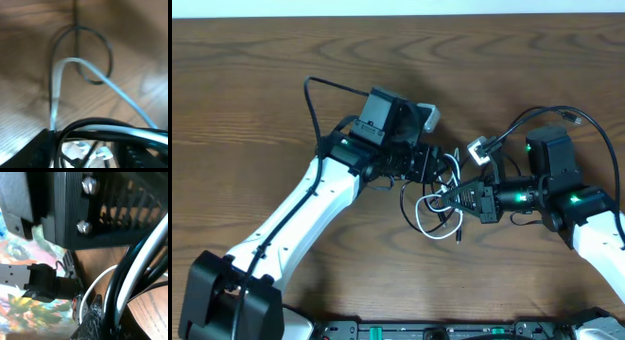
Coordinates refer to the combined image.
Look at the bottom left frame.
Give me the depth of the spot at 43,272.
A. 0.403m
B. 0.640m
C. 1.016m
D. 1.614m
A. 0.403m
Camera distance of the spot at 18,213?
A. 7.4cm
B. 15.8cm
A. 7.4cm
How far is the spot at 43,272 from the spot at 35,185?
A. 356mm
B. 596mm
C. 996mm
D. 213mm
A. 356mm
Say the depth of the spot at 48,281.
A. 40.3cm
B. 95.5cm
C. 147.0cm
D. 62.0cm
A. 40.3cm
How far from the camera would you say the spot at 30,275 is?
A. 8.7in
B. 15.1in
B. 15.1in
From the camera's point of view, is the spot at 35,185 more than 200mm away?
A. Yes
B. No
B. No
